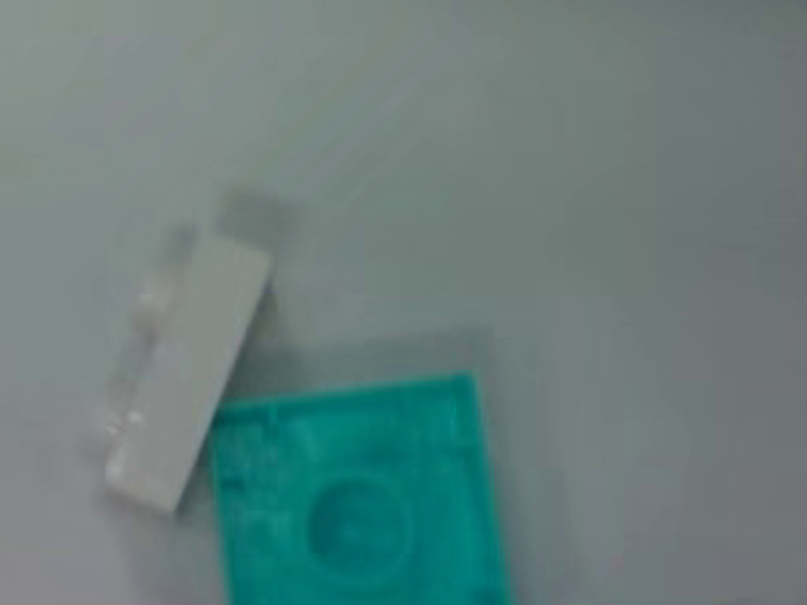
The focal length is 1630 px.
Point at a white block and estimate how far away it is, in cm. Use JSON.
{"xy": [165, 422], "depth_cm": 18.4}
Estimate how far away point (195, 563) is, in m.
0.192
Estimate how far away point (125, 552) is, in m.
0.192
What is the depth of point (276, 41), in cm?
20.9
